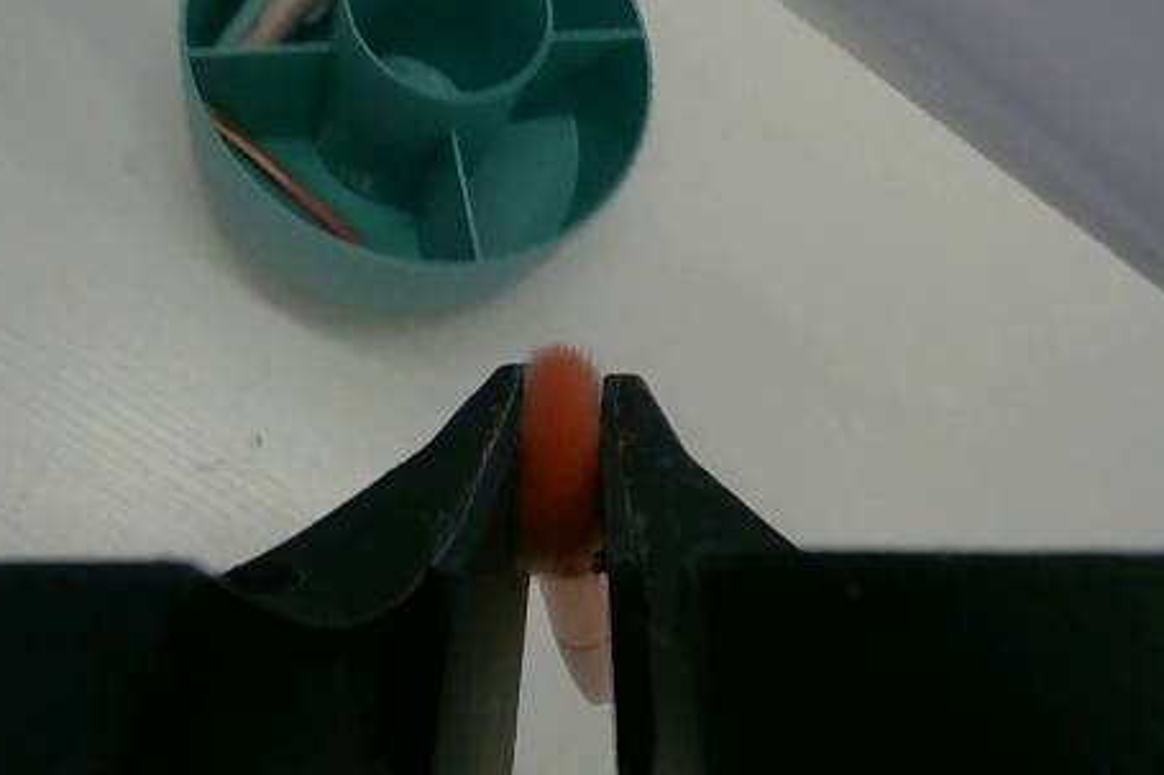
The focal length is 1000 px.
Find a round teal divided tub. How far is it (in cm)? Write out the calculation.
Location: (456, 103)
Edges: (184, 49), (648, 109)
Apparent size = √((648 − 184)² + (109 − 49)²) = 468 px
Actual size ≈ 14.5 cm
Distance from the camera = focal length × actual size / apparent size = 1000 × 14.5 / 468 = 31.0 cm
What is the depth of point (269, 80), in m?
0.307
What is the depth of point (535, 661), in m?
0.362
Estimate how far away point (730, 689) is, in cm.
3.2
